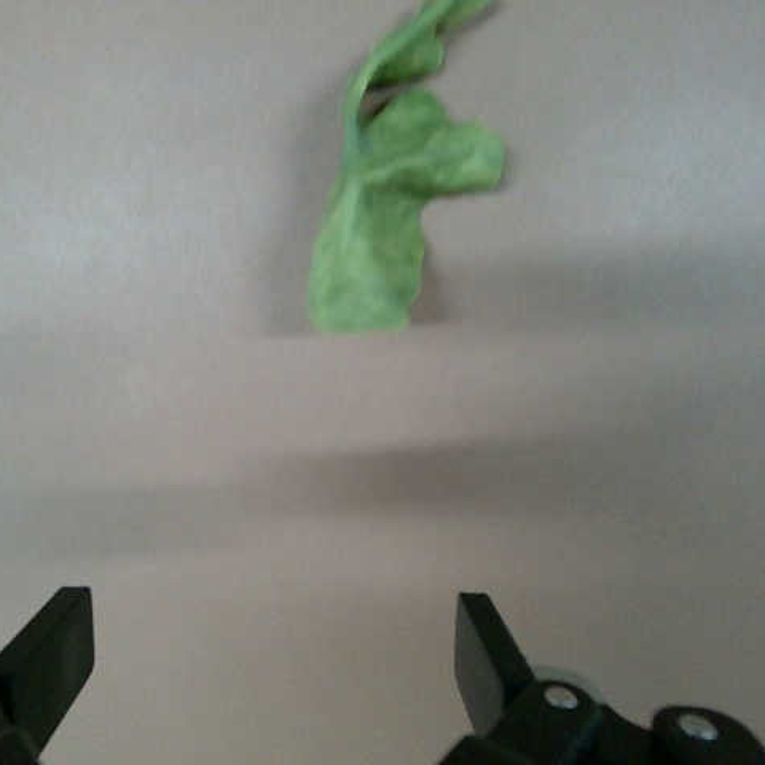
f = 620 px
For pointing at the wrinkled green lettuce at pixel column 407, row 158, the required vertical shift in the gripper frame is up.
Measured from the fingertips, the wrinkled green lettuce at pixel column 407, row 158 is 163 mm away.
